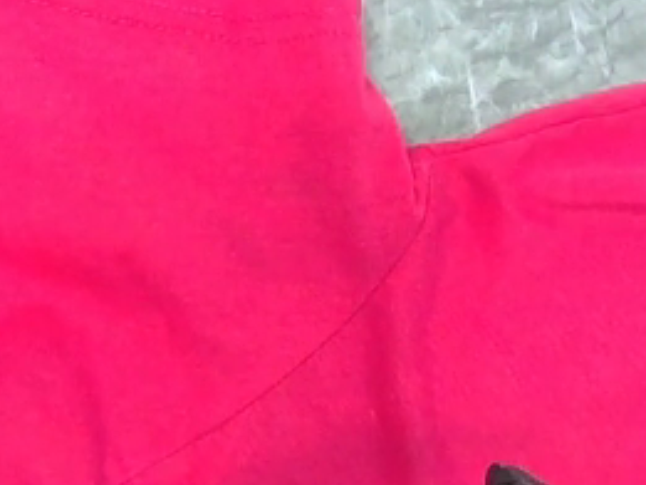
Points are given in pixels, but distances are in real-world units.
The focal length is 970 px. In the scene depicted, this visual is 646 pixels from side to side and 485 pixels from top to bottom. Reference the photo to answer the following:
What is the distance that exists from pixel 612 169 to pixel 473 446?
9.9cm

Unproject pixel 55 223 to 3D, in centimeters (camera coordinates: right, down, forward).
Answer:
(-7.7, -0.5, 27.9)

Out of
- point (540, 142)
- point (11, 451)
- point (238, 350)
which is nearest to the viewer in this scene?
point (11, 451)

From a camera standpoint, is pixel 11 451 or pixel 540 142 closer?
pixel 11 451

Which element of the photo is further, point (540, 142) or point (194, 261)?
point (540, 142)

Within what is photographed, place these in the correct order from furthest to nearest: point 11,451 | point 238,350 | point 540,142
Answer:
point 540,142, point 238,350, point 11,451

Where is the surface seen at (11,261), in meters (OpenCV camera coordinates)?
(-0.090, 0.005, 0.275)

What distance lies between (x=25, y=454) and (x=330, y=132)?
130 mm

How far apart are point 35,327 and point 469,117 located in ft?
0.492

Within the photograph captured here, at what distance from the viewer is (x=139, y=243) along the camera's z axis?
28.3 centimetres

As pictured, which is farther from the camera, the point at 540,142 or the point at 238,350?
the point at 540,142

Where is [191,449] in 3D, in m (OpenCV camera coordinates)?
(-0.039, 0.061, 0.279)

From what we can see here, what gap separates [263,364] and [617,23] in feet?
0.536

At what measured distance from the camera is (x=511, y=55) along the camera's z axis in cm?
32.4

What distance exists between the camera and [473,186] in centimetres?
30.8

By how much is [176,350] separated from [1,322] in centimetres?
5.1

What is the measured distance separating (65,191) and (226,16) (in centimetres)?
7.2

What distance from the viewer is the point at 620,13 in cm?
33.4

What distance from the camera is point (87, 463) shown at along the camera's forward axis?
268 mm

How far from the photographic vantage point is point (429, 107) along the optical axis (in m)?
0.316

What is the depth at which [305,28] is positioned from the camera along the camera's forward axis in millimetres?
300

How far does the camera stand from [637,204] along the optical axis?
0.317 meters

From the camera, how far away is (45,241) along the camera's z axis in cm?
27.8
